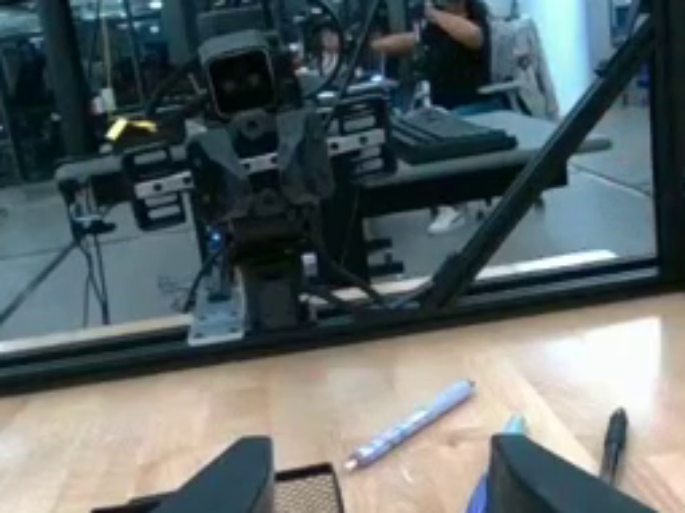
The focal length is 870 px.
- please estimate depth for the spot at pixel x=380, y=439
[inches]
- 22 inches
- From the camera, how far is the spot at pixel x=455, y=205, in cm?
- 126 centimetres
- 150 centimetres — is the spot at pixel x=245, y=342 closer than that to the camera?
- Yes
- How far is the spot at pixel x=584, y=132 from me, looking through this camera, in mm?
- 742 millimetres
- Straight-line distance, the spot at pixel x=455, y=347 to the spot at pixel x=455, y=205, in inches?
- 23 inches
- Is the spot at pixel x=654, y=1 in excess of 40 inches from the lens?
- No
